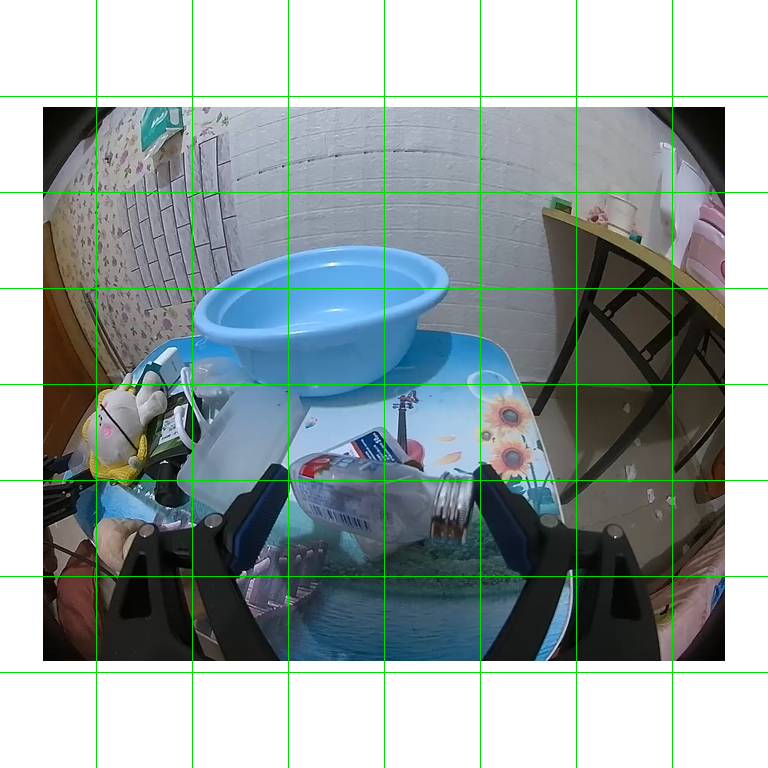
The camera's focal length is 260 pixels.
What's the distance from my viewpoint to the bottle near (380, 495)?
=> It's about 9 centimeters away.
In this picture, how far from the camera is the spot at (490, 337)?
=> Somewhere near 81 centimeters.
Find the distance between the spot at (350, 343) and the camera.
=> About 18 centimeters.
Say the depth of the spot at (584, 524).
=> Its depth is about 58 centimeters.
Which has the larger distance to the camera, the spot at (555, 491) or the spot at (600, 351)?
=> It would be the spot at (600, 351).
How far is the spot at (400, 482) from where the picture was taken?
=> It's roughly 9 centimeters from the lens.
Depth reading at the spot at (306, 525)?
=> Roughly 15 centimeters from the viewpoint.
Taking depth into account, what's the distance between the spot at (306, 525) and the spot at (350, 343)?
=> roughly 13 centimeters
